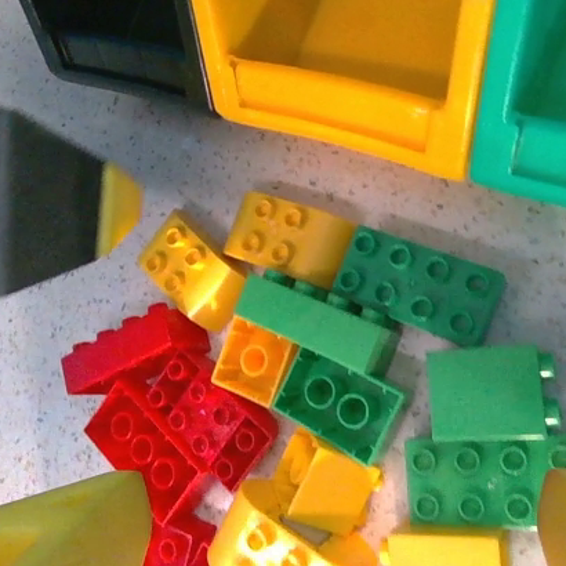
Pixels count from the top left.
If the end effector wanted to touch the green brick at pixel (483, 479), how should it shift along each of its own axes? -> right by 5.2cm, down by 7.2cm and forward by 7.7cm
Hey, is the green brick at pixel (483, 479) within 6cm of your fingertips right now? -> no
